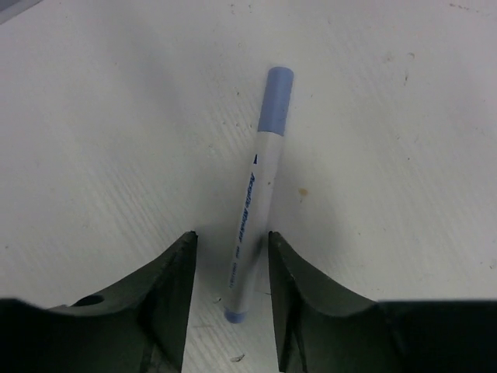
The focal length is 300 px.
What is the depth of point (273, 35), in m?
0.144
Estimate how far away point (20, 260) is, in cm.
15.2
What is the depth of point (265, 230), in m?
0.148
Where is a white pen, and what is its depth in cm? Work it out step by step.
Pixel: (252, 225)
Opposite edges: (234, 323), (283, 68)
Size in pixels = sqrt((283 - 234)^2 + (323 - 68)^2) = 260 px
True size ≈ 12.7 cm
Depth = focal length * true size / size in pixels = 300 * 12.7 / 260 = 14.7 cm
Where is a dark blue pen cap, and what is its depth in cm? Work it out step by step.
Pixel: (280, 77)
Opposite edges: (270, 131), (283, 67)
Size in pixels = sqrt((283 - 270)^2 + (131 - 67)^2) = 65 px
True size ≈ 3.1 cm
Depth = focal length * true size / size in pixels = 300 * 3.1 / 65 = 14.3 cm
